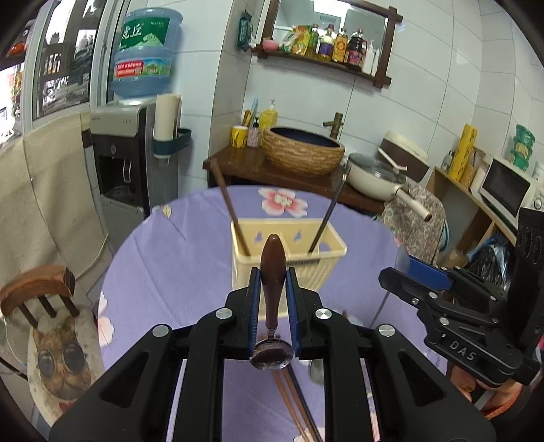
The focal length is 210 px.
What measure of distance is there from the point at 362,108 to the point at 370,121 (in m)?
0.085

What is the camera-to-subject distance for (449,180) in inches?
34.88

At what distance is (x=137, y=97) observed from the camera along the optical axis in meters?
0.578

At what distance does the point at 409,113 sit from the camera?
0.925 metres

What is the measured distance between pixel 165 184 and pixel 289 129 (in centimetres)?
68.6

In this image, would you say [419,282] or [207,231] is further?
[207,231]

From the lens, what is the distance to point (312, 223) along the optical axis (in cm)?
30.4

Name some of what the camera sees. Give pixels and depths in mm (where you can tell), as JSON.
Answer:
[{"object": "cream utensil basket", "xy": [326, 272], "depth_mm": 275}, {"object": "woven basin", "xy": [303, 149], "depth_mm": 765}, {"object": "water dispenser", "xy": [122, 163]}, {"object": "cat cushion", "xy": [61, 354]}, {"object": "wooden-handled spoon", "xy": [273, 272], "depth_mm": 119}, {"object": "white pan", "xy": [377, 176], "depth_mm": 728}]

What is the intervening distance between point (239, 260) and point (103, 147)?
0.832 meters

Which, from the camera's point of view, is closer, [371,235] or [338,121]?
[371,235]

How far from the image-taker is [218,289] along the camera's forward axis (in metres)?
0.349

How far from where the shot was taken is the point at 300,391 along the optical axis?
0.220m

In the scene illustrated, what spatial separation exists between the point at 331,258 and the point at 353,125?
41.91 inches

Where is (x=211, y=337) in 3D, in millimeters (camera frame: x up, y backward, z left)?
(-40, -60, 21)

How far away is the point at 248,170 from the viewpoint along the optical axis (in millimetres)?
818

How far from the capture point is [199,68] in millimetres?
660

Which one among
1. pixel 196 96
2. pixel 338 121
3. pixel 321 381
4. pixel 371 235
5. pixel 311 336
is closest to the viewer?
pixel 311 336

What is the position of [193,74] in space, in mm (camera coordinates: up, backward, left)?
(607, -678, 328)
